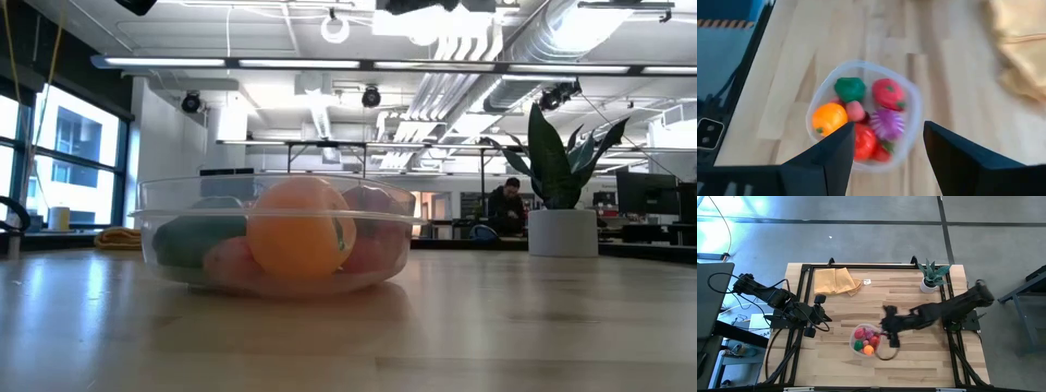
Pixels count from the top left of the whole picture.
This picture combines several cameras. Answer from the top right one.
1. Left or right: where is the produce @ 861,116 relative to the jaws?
left
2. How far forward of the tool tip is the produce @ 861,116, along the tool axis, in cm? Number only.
15.4
